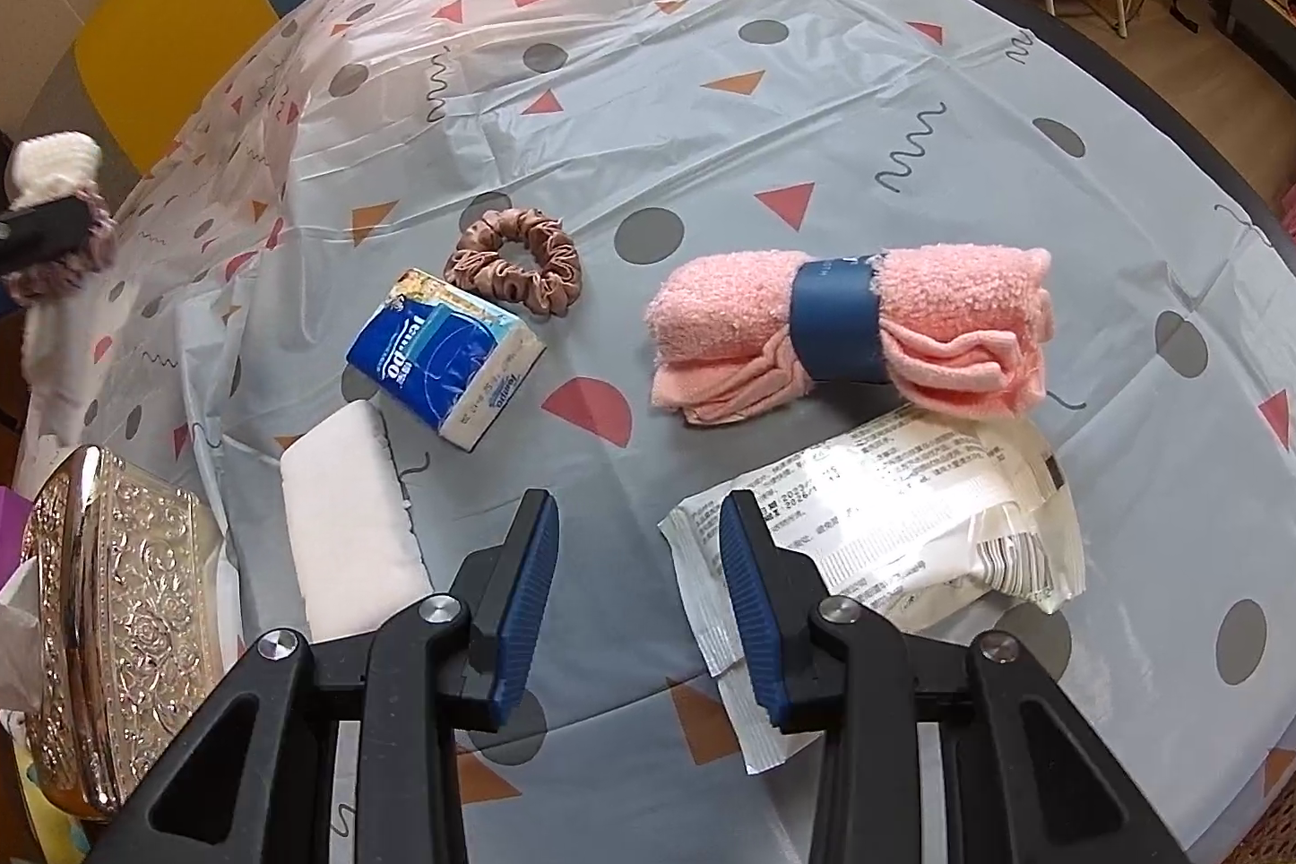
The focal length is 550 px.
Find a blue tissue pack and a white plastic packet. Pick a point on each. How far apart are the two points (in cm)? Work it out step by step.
Blue tissue pack: pixel (453, 356), depth: about 20.2 cm
White plastic packet: pixel (916, 514), depth: about 12.1 cm
Difference in the image plane: about 14.5 cm
Depth difference = 20.2 - 12.1 = 8.1 cm
Straight-line distance = sqrt(difference in the image plane^2 + depth difference^2) = sqrt(14.5^2 + 8.1^2) = 16.6 cm
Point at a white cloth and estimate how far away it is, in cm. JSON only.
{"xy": [348, 522], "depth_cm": 19.0}
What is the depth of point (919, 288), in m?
0.132
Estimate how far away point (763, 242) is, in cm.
21.9
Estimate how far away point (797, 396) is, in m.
0.172
